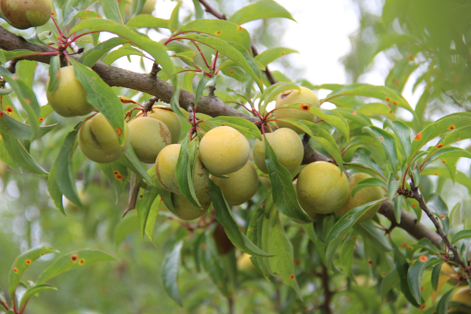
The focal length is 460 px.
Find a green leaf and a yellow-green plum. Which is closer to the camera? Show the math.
Green leaf: pixel (132, 38), depth ~ 32.3 cm
Yellow-green plum: pixel (171, 166), depth ~ 36.6 cm
Depths: 32.3 < 36.6
Closer to the camera: green leaf
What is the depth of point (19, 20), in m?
0.36
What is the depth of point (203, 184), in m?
0.38
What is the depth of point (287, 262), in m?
0.48
